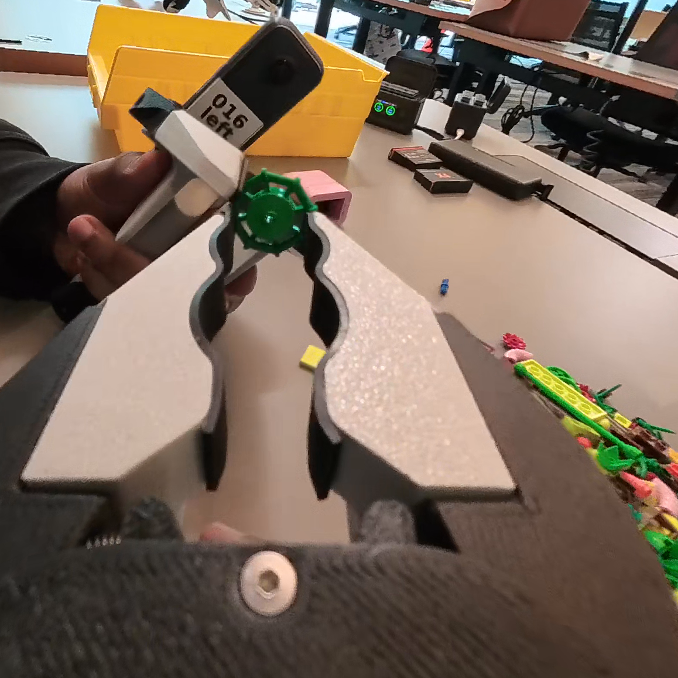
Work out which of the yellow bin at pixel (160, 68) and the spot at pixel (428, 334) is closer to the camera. The spot at pixel (428, 334), it seems.
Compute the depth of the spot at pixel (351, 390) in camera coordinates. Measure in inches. Approximately 3.2 in.
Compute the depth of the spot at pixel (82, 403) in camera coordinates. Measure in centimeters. Its depth is about 7.2 cm.
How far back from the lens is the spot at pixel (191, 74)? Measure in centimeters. I'd estimate 37.9 cm.
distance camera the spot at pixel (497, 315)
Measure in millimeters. Somewhere near 366 mm.
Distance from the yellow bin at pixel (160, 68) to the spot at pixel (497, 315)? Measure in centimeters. That's roughly 34.5 cm.
